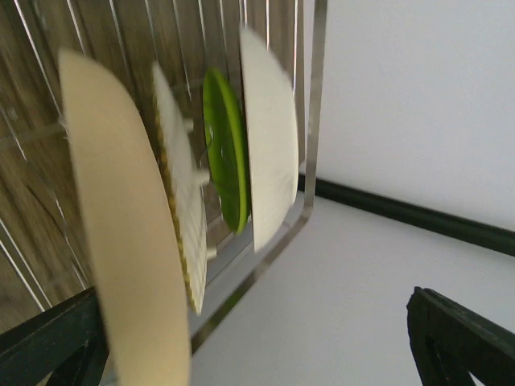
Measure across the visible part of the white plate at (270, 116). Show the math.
Real size ≈ 14.6 cm
Opposite edges: (266, 46), (278, 228)
Size in pixels = √((278 - 266)² + (228 - 46)²) = 182 px
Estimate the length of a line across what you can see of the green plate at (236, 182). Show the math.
Real size ≈ 13.4 cm
Opposite edges: (218, 71), (237, 232)
Size in pixels = √((237 - 218)² + (232 - 71)²) = 162 px
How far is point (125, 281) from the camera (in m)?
0.088
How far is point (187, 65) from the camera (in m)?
0.321
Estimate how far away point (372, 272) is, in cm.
48.9
